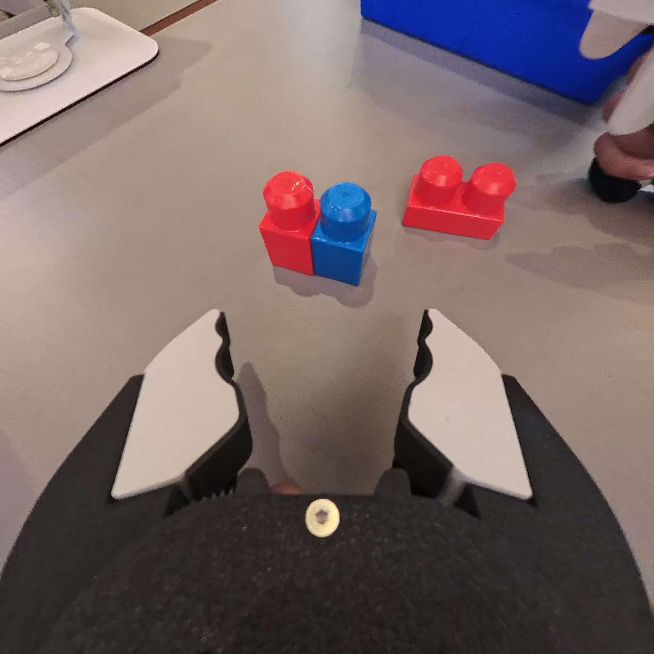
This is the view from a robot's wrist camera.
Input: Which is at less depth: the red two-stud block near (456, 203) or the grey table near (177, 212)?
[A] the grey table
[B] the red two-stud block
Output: [B] the red two-stud block
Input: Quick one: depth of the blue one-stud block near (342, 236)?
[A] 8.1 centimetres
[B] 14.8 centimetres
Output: [B] 14.8 centimetres
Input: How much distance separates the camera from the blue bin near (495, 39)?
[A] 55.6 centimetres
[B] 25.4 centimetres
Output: [B] 25.4 centimetres
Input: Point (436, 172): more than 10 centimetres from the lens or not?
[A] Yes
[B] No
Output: [A] Yes
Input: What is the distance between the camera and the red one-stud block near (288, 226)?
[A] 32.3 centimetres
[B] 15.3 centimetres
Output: [B] 15.3 centimetres
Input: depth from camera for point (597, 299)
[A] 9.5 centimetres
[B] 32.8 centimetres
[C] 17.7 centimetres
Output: [C] 17.7 centimetres
